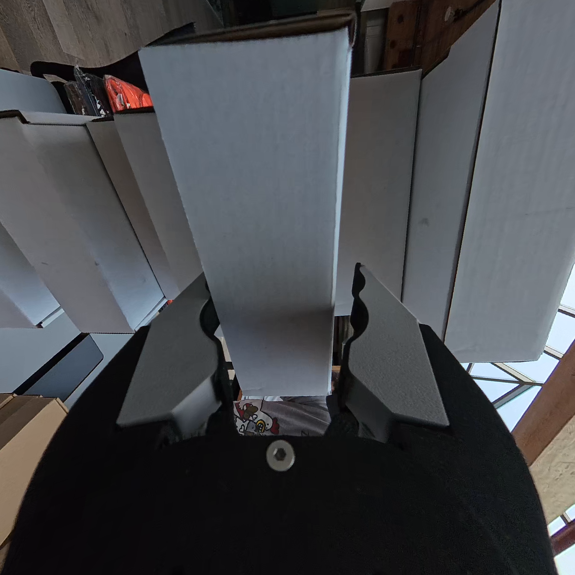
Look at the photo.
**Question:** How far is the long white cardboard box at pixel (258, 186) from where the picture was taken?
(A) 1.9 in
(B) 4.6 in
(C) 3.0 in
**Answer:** C

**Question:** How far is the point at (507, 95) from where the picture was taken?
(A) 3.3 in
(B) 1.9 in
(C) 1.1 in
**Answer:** A

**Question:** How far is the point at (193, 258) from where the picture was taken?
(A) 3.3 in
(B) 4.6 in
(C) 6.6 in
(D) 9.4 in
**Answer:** C

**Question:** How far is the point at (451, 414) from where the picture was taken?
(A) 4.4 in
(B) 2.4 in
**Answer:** B

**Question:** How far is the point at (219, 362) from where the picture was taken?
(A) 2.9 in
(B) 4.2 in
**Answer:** A

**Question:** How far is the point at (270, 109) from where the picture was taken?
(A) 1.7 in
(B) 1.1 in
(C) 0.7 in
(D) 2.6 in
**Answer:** D

